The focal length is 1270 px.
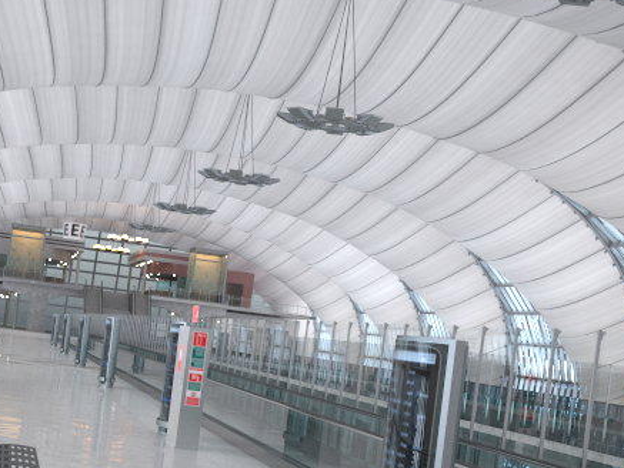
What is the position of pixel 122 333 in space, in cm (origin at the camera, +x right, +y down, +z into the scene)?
(-893, 466, 5896)

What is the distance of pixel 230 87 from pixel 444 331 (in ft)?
123

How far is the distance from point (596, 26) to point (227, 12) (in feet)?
46.5

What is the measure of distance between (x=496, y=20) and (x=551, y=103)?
5.08 m

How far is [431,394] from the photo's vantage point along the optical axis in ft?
27.0

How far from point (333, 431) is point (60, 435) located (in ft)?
16.6

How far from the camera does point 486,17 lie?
151 feet

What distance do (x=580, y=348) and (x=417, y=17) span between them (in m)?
34.9

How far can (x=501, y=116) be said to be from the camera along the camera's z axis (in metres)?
50.9

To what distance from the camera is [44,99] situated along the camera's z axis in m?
62.8

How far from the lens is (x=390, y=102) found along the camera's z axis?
169 ft

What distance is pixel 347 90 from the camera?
51.1 m

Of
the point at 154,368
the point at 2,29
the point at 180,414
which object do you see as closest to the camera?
the point at 180,414

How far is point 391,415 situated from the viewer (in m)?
8.64

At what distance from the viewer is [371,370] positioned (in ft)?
62.4

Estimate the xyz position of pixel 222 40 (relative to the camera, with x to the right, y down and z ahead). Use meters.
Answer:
(-3.35, -7.10, 47.26)

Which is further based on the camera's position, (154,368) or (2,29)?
(2,29)

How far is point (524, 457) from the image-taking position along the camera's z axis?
1254cm

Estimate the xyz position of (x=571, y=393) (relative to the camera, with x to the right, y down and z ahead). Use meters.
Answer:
(2.51, 1.55, 12.44)

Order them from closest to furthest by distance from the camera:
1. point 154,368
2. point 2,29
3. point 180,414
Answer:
point 180,414 < point 154,368 < point 2,29

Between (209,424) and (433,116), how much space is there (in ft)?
103
